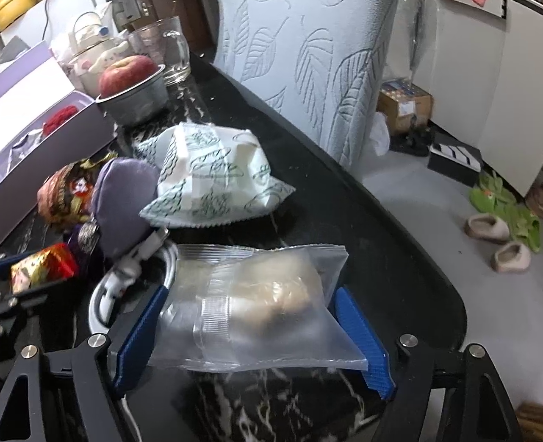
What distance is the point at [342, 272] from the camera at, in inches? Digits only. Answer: 5.3
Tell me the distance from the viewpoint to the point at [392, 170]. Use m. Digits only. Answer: 1.184
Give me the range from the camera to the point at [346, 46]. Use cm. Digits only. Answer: 26.7
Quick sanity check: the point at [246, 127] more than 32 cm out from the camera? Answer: No.
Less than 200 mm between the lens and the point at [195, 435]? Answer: Yes.
